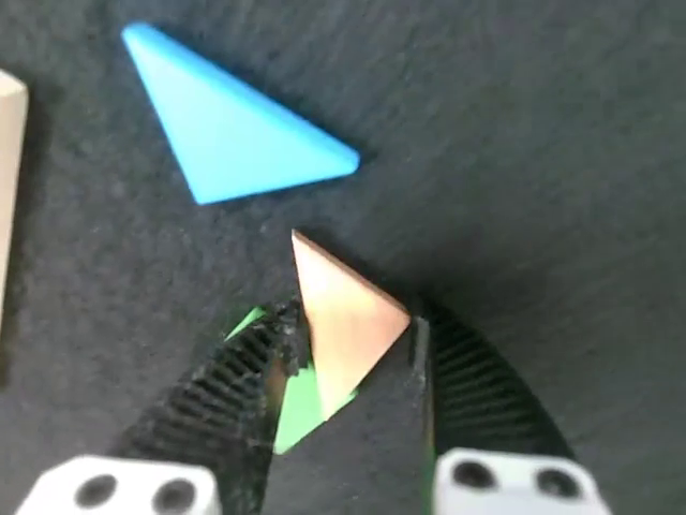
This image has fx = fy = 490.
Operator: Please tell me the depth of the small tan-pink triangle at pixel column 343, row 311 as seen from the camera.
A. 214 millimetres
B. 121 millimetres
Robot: B
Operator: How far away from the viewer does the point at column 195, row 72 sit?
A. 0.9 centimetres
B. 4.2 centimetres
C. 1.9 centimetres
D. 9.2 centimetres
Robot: D
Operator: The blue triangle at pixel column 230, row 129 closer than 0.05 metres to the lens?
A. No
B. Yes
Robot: A
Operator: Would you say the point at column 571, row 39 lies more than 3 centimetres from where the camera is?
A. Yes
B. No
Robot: A
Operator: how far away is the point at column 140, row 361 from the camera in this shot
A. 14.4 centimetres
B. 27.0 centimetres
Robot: A
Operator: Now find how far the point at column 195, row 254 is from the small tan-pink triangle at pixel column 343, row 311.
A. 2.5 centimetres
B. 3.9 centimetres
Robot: B
